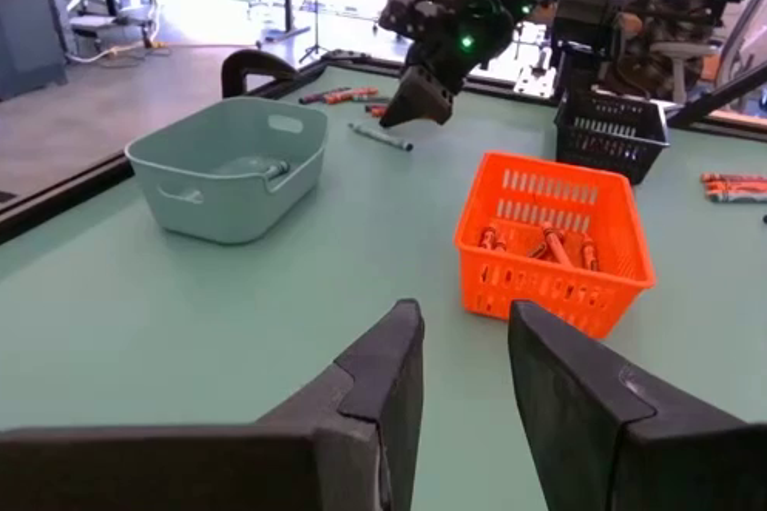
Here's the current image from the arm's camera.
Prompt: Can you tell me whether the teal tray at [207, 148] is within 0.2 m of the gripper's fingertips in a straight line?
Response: no

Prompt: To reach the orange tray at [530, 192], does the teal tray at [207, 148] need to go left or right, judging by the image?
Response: right

